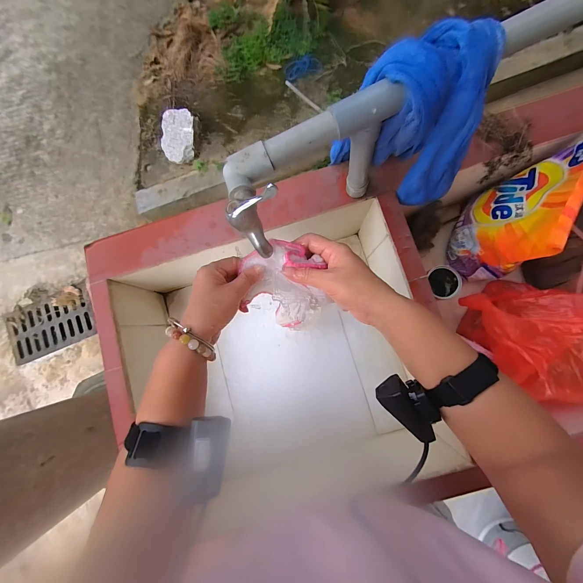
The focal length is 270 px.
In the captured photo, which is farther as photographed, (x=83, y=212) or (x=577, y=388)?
(x=83, y=212)

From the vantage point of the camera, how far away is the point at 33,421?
2.167 feet

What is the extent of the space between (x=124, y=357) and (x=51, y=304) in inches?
52.61

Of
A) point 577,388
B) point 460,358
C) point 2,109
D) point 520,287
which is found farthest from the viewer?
point 2,109

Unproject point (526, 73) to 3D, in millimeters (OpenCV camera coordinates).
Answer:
(1193, -1108, 1394)

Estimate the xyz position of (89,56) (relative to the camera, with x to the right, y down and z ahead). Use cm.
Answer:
(-103.1, -119.9, 140.4)

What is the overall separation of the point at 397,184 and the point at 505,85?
1.609m

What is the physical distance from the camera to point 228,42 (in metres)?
1.395

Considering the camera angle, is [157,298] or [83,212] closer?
[157,298]

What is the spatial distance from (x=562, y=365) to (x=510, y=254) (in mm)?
187

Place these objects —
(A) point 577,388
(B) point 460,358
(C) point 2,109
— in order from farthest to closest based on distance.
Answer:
(C) point 2,109 → (A) point 577,388 → (B) point 460,358

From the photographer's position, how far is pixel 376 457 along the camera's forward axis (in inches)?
23.85

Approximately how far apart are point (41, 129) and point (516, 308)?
2.050 m

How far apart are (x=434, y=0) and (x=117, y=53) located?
1.704m

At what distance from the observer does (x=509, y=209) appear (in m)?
0.507

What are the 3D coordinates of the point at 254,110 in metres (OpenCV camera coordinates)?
(-0.206, -1.007, 1.528)

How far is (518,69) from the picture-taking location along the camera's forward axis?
1.375 meters

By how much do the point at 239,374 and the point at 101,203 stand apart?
52.18 inches

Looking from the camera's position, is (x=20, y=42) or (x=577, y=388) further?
(x=20, y=42)

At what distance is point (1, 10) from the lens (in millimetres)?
1363

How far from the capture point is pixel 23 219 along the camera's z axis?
1389mm

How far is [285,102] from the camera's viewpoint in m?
1.417

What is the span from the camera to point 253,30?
1419 mm
